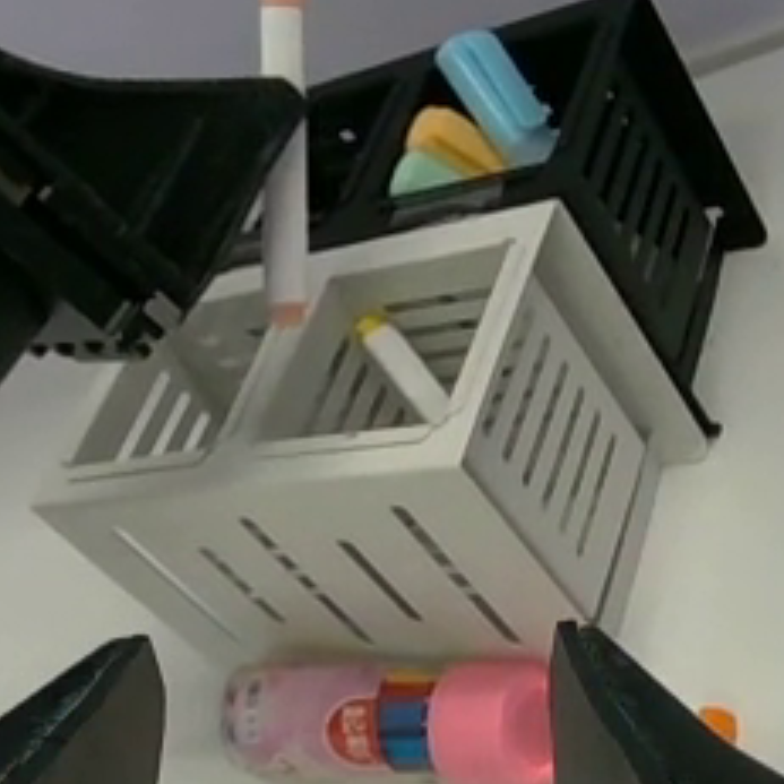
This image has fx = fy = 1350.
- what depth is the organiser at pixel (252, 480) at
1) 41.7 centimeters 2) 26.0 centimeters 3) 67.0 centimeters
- 1
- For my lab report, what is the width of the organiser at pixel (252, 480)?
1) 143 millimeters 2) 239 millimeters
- 1
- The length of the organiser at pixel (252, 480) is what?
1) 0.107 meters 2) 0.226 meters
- 2
